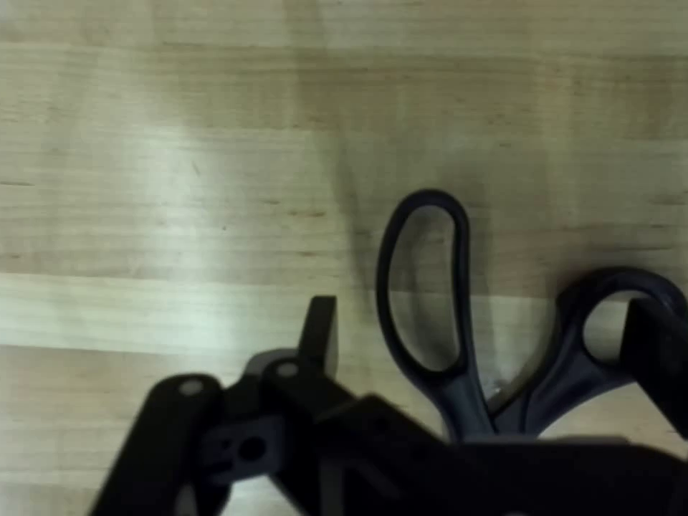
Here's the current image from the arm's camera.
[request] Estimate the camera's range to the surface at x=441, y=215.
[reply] Its depth is about 17.8cm.
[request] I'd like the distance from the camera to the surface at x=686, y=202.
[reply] Its depth is about 16.6cm.
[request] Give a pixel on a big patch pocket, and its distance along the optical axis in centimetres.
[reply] I don't see the big patch pocket anywhere in the frame.
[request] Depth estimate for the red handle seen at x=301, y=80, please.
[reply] I can't tell, because I don't see any red handle.
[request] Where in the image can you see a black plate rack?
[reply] I can't answer that: there isn't a black plate rack in the photo.
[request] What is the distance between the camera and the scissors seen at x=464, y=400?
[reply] Its depth is about 18.2cm.
